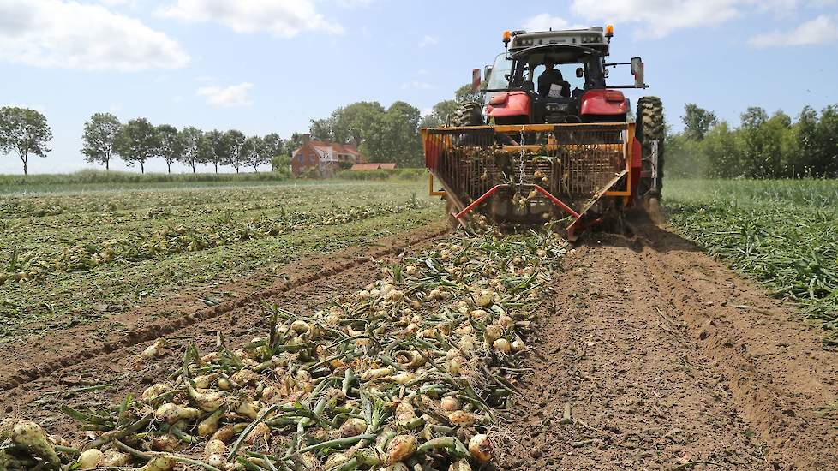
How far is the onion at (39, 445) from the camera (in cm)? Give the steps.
Endpoints: (11, 431), (60, 462)
Actual span ~ 23.4 cm
Apparent span = sqrt((60 - 11)**2 + (462 - 431)**2) = 58 px
Focal length ~ 590 px
Depth = focal length * actual span / apparent span = 590 * 23.4 / 58 = 238.0 cm
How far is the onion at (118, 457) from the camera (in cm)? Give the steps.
Endpoints: (104, 457), (129, 457)
Actual span ~ 10.5 cm
Apparent span = 129 - 104 = 25 px
Depth = focal length * actual span / apparent span = 590 * 10.5 / 25 = 247.8 cm
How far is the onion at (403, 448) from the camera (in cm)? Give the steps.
Endpoints: (385, 455), (417, 440)
Actual span ~ 14.5 cm
Apparent span = sqrt((417 - 385)**2 + (455 - 440)**2) = 35 px
Depth = focal length * actual span / apparent span = 590 * 14.5 / 35 = 244.4 cm
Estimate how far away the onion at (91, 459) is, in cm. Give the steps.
Endpoints: (77, 459), (103, 459)
Actual span ~ 11.0 cm
Apparent span = 103 - 77 = 26 px
Depth = focal length * actual span / apparent span = 590 * 11.0 / 26 = 249.6 cm
